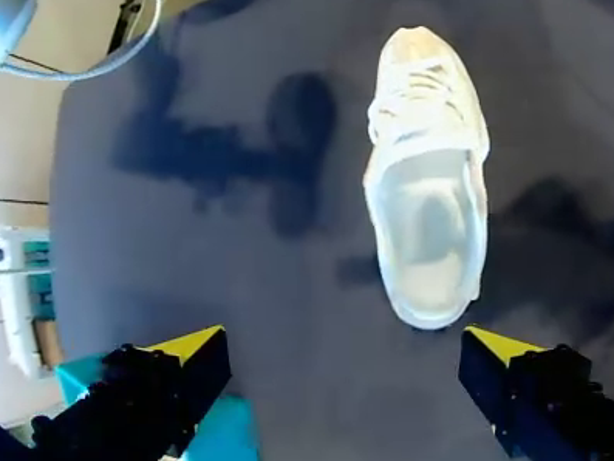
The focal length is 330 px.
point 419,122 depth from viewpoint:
19.6 cm
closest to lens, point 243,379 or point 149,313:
point 243,379
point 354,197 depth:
34.9 cm
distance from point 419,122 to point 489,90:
16.9 cm
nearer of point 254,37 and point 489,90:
point 489,90
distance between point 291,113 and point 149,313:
39.1 cm
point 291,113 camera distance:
38.0 cm
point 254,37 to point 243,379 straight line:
47.9 cm
